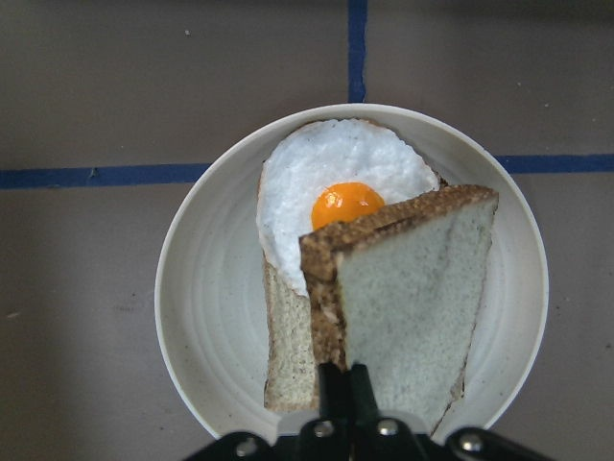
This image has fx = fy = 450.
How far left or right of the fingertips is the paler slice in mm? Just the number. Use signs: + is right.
-23
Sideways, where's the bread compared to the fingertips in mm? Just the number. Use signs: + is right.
+24
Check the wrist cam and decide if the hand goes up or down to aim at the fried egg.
up
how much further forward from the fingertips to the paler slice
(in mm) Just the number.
72
